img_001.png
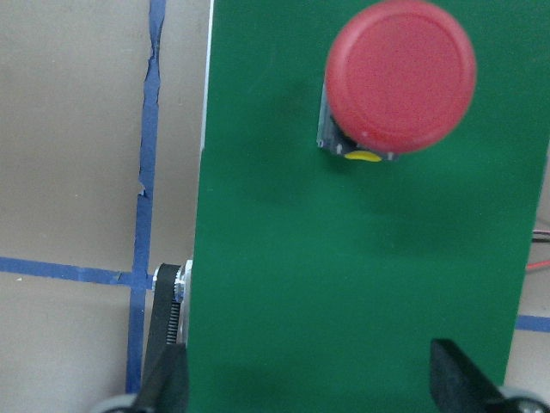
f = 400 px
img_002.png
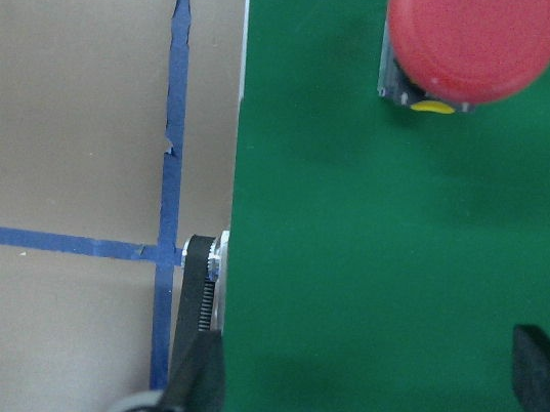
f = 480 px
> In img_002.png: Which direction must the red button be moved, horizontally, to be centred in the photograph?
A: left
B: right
A
